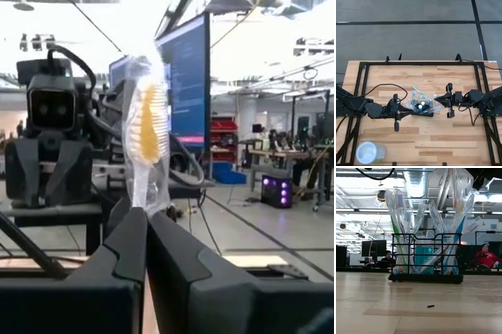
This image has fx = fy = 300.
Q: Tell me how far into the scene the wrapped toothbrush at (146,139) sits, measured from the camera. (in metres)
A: Depth: 0.12 m.
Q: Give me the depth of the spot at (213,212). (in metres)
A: 4.54 m.
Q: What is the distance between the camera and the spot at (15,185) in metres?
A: Looks like 0.25 m.
